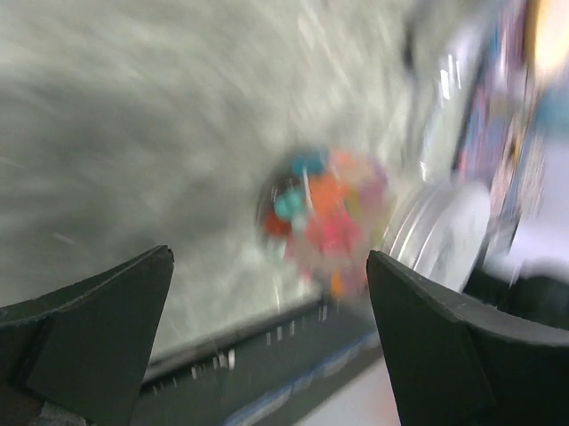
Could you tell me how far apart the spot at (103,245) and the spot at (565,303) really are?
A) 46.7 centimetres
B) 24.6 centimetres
A) 46.7 centimetres
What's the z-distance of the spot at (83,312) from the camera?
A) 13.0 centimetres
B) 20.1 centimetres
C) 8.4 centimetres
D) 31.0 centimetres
C) 8.4 centimetres
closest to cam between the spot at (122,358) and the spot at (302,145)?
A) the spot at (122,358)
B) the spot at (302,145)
A) the spot at (122,358)
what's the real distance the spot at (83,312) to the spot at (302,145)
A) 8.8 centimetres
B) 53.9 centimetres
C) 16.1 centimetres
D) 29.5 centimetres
C) 16.1 centimetres
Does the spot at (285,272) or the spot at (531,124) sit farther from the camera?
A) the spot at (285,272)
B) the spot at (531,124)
B) the spot at (531,124)
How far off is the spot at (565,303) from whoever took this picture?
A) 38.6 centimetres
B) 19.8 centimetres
A) 38.6 centimetres
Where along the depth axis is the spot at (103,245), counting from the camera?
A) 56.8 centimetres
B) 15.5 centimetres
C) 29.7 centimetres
B) 15.5 centimetres
